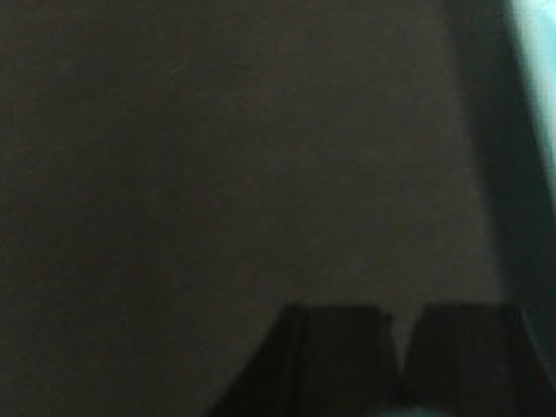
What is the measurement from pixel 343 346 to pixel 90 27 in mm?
364

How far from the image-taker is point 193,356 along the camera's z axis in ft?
1.285

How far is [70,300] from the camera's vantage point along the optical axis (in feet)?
1.333

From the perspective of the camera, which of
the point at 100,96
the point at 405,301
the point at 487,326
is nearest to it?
the point at 487,326

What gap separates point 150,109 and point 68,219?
59 millimetres

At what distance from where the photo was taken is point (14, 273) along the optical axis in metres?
0.414

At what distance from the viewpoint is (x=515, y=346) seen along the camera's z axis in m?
0.096

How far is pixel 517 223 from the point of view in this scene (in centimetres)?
37.8

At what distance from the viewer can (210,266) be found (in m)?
0.399

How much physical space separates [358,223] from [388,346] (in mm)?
295

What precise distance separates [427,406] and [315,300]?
11.84 inches

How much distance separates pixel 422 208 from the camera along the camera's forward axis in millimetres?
387

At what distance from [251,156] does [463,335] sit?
31.3cm

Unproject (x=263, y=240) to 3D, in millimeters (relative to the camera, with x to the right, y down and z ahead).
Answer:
(-6, 13, 397)

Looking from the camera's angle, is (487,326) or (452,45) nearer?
(487,326)

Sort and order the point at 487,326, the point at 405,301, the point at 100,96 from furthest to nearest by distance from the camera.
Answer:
the point at 100,96 > the point at 405,301 > the point at 487,326

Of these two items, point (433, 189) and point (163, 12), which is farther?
point (163, 12)

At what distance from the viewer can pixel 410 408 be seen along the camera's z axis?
0.287 feet

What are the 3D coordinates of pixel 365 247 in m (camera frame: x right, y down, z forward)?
(0.037, 0.017, 0.388)

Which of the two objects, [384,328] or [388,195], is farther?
[388,195]

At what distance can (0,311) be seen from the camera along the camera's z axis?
41.1 cm

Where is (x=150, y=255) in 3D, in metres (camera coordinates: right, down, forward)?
(-0.053, 0.019, 0.405)

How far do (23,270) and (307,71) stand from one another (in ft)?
0.482
